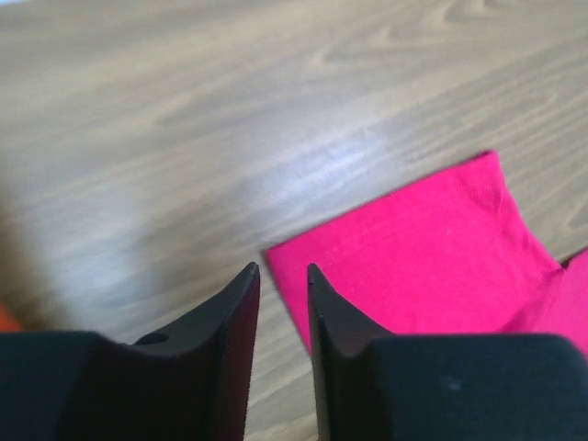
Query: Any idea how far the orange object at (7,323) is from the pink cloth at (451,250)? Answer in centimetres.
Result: approx. 23.5 centimetres
